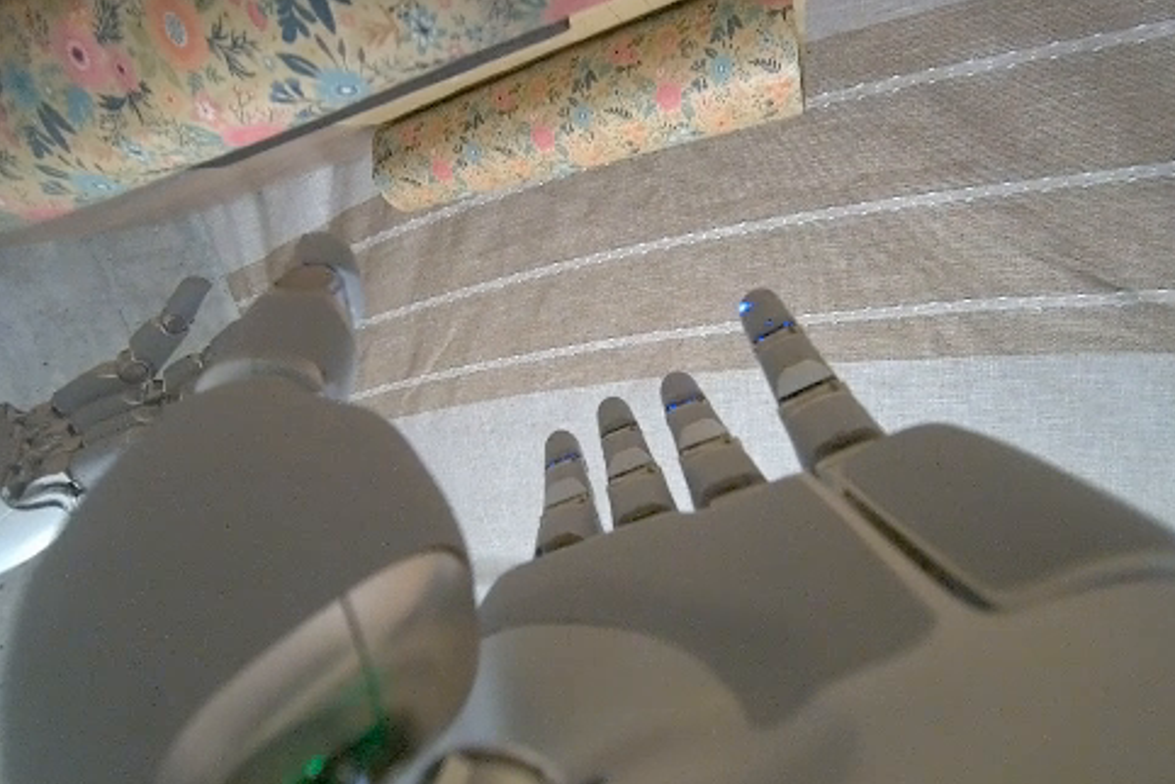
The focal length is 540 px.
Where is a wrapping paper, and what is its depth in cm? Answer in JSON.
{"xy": [687, 76], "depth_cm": 44.9}
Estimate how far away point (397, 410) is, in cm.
95.8
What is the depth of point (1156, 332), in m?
0.53
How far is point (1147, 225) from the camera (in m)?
0.50
